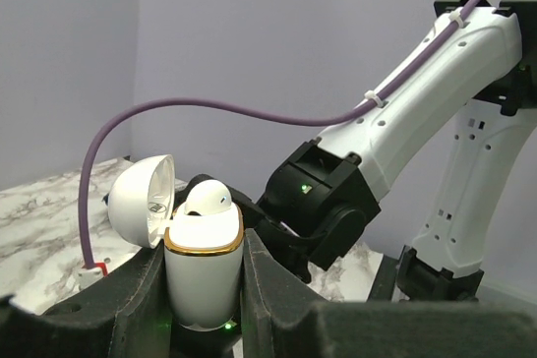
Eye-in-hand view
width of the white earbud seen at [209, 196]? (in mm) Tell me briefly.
The white earbud seen at [209, 196]: about 15 millimetres.
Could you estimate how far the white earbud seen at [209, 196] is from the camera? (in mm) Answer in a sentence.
I'd say 128 millimetres.
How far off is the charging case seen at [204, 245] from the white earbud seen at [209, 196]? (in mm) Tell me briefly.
Just about 25 millimetres.
